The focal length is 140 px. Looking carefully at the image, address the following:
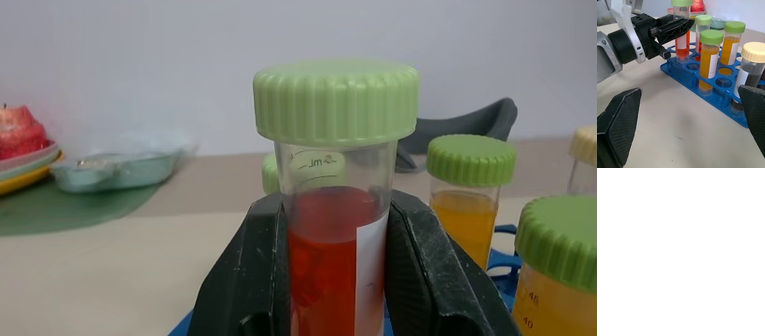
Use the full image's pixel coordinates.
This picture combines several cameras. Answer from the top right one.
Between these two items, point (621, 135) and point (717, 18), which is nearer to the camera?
point (621, 135)

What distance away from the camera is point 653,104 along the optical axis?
25.2 cm

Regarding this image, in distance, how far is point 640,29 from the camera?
190 mm

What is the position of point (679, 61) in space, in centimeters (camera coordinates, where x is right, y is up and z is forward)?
(-0.4, 4.7, 29.1)

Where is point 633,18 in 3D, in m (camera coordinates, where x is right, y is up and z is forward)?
(-0.071, 0.098, 0.203)

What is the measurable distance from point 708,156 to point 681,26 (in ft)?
0.621

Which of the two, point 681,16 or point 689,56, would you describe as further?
point 689,56

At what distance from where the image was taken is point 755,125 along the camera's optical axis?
81 millimetres

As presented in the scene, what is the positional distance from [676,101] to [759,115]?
0.617ft

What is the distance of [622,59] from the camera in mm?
194

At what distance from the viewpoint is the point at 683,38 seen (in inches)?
10.17

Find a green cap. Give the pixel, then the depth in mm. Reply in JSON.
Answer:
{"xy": [712, 37], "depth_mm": 203}

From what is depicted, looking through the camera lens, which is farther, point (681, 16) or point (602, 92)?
point (602, 92)

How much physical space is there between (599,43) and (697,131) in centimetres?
17.5

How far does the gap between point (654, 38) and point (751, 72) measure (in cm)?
14.2

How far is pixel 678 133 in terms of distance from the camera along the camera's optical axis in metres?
0.202

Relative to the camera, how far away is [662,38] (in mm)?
207

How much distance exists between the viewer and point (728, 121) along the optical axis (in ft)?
0.726
